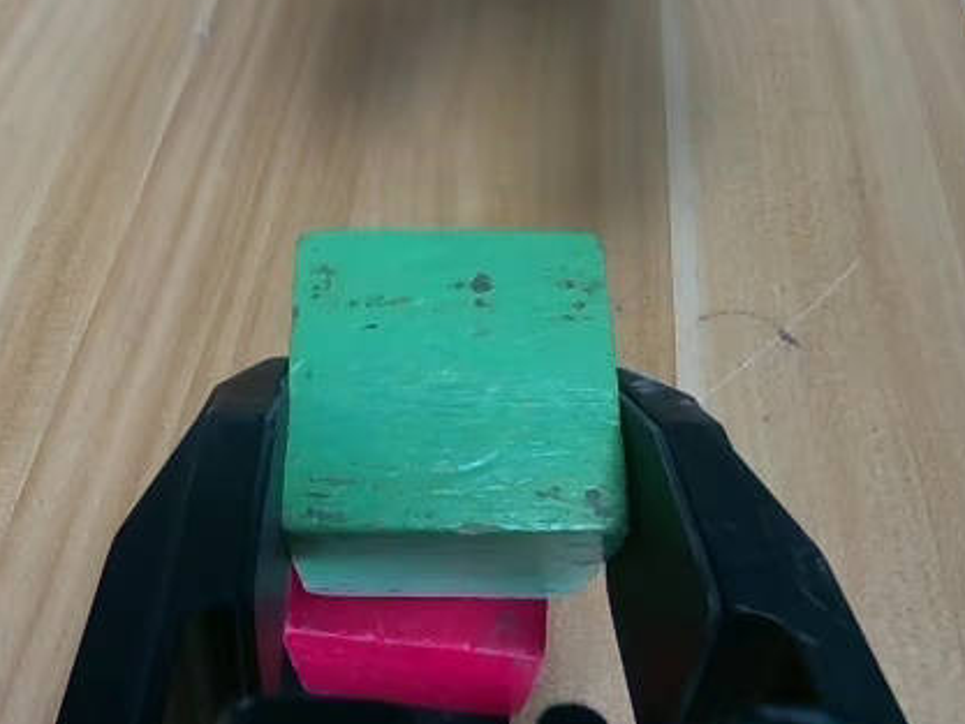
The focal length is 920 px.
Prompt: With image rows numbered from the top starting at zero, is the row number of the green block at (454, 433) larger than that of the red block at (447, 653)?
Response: no

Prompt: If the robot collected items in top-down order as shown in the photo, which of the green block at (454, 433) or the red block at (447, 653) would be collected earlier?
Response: the green block

